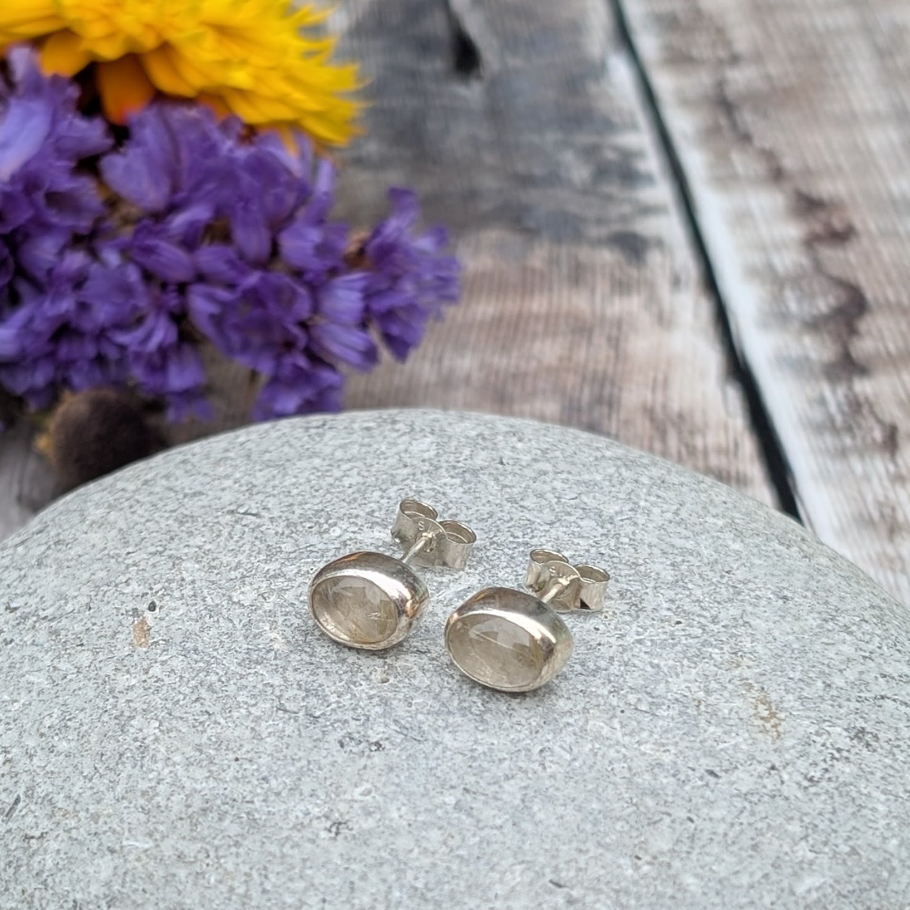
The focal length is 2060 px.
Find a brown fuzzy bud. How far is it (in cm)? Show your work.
Pixel: (98, 434)
Endpoints: (40, 449), (152, 422)
Apparent size = sqrt((152 - 40)^2 + (449 - 422)^2) = 115 px
Physical size: about 1.0 cm
Distance = focal length * physical size / apparent size = 2060 * 1.0 / 115 = 17.9 cm
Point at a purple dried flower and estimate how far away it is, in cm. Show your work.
Pixel: (408, 275)
Endpoints: (403, 360), (408, 191)
Apparent size = sqrt((408 - 403)^2 + (360 - 191)^2) = 169 px
Physical size: about 1.5 cm
Distance = focal length * physical size / apparent size = 2060 * 1.5 / 169 = 18.3 cm
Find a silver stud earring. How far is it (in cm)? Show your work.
Pixel: (386, 581)
Endpoints: (325, 633), (457, 522)
Apparent size = sqrt((457 - 325)^2 + (633 - 522)^2) = 172 px
Physical size: about 1.2 cm
Distance = focal length * physical size / apparent size = 2060 * 1.2 / 172 = 14.4 cm
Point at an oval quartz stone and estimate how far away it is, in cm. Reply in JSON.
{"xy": [507, 639], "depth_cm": 13.5}
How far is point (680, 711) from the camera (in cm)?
13.8
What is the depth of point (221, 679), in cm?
13.9
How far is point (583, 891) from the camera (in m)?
0.129
